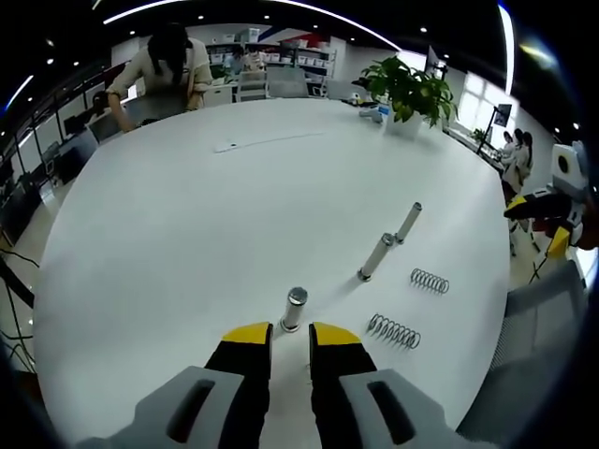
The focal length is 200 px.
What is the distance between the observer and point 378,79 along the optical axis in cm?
53.2

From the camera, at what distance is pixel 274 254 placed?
20.2 cm

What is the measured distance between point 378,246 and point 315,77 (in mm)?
6606

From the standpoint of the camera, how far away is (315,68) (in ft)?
14.661

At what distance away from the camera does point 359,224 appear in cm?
24.5

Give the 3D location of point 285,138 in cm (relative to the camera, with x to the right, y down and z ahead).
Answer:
(-2.1, -22.7, 43.6)

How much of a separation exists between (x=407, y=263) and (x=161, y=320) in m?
0.269

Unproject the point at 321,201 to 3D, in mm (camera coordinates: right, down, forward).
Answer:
(37, -44, 271)

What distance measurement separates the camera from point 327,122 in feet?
1.954

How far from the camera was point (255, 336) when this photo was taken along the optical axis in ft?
0.293

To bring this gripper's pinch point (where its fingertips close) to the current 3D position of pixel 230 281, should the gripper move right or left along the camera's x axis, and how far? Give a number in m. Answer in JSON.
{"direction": "left", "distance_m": 0.064}

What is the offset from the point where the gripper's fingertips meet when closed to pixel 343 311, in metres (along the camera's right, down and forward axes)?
(0.041, 0.011, 0.049)

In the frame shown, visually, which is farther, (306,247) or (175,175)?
(175,175)

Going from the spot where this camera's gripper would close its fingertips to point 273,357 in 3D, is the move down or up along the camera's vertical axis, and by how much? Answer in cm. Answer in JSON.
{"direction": "down", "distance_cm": 3.8}

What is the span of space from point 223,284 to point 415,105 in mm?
796

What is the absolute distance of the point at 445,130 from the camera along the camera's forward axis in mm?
2156

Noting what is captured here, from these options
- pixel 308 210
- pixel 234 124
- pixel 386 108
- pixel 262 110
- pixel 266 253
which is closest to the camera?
pixel 266 253

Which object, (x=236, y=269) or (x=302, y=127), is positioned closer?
(x=236, y=269)

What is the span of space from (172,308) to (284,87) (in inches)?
88.24

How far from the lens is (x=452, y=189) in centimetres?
37.8

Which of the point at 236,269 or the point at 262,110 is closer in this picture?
the point at 236,269

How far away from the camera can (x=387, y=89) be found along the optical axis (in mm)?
532

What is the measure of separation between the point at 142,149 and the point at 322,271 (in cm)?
57.4

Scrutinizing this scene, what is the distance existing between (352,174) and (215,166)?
0.811 ft

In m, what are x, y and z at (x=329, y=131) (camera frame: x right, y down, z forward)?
(0.103, -0.298, 0.516)

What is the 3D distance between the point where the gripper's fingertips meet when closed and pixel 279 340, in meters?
0.042

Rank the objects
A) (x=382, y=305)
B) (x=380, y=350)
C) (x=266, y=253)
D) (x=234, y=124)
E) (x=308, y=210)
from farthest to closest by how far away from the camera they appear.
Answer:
(x=234, y=124) → (x=308, y=210) → (x=266, y=253) → (x=382, y=305) → (x=380, y=350)
